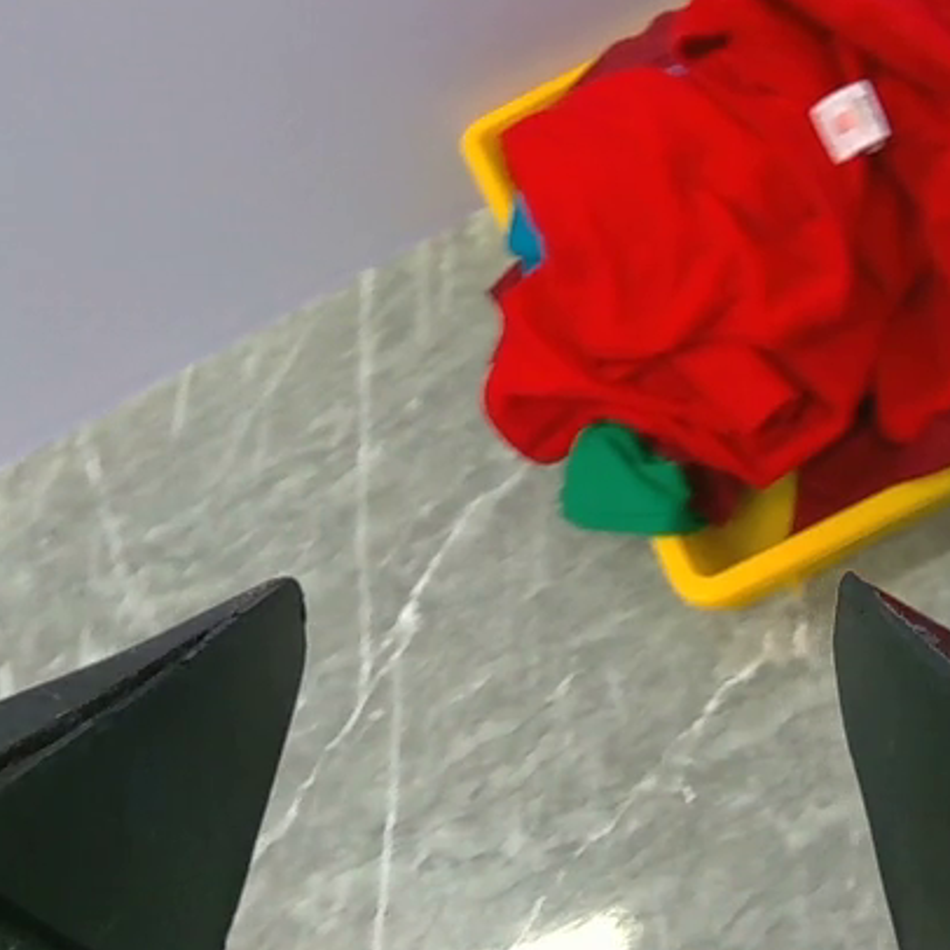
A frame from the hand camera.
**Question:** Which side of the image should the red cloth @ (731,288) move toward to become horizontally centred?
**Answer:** Left.

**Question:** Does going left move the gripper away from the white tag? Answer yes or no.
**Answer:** Yes.

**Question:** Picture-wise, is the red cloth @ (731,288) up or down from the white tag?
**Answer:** Down.

